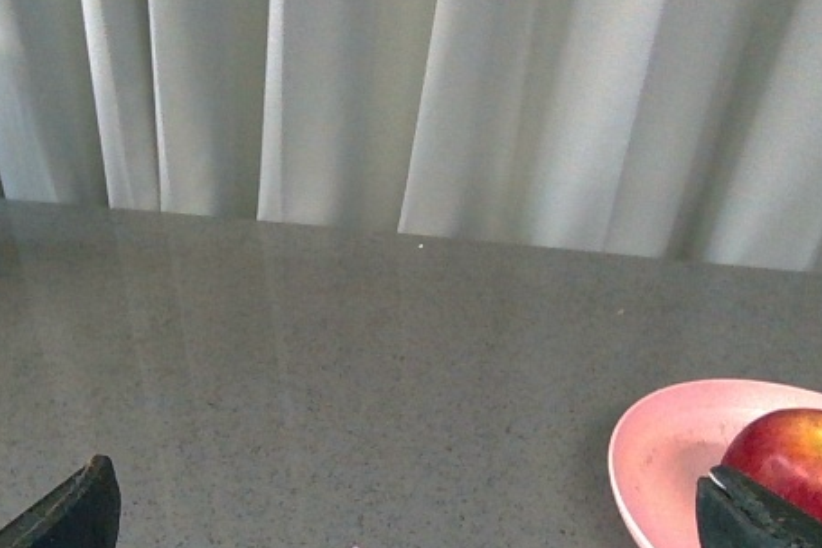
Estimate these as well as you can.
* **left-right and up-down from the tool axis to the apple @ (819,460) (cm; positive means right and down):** 23.5, 16.4
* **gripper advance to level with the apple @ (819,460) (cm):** 20.2
